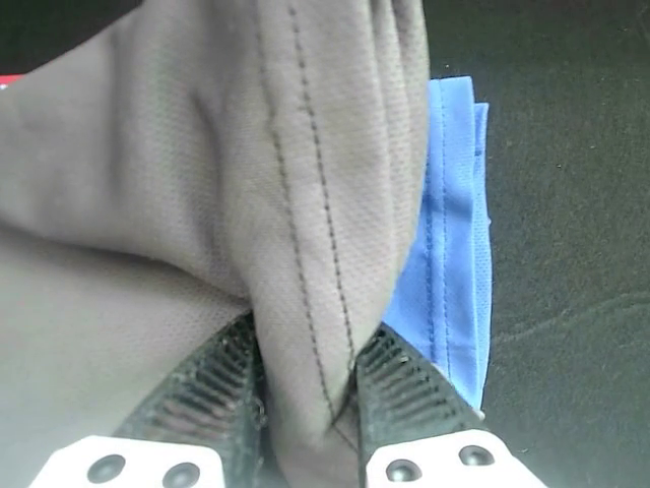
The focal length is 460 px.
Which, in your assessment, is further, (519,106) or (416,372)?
(519,106)

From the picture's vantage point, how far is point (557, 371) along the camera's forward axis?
233mm

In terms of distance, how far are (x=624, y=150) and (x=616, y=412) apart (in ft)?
0.446

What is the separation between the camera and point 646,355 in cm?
24.1

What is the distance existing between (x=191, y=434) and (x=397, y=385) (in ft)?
0.132

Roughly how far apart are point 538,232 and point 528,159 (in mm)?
38

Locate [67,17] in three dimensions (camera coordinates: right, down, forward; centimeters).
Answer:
(-10.9, -9.4, 19.9)

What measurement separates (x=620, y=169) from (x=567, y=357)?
0.102 metres

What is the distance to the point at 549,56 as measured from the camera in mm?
242

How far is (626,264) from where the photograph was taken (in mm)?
242

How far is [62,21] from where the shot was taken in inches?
7.81

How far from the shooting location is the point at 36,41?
0.195 metres

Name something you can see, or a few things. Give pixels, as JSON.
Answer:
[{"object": "blue shirt", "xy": [452, 244]}, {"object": "grey shirt", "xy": [305, 203]}]

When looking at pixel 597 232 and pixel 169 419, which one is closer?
pixel 169 419

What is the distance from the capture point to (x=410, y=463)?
0.238ft

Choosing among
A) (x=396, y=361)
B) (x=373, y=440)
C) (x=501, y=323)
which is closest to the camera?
(x=373, y=440)

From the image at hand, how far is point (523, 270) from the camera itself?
0.233 metres

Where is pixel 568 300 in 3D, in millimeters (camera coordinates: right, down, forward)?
(126, 32, 236)
